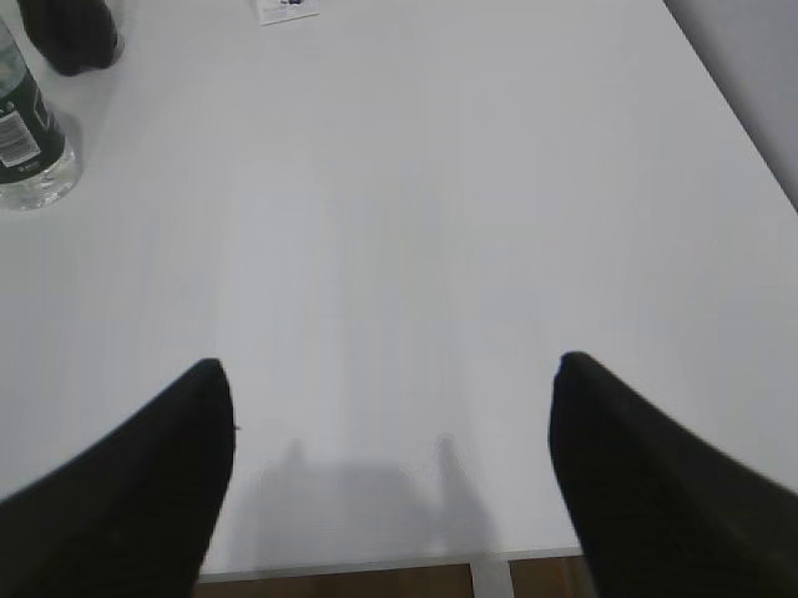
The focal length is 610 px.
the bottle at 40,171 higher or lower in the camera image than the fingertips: Higher.
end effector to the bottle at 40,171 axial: 24.7 centimeters.
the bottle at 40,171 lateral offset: Left: 19.5 centimeters.
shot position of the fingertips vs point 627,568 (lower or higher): Higher.
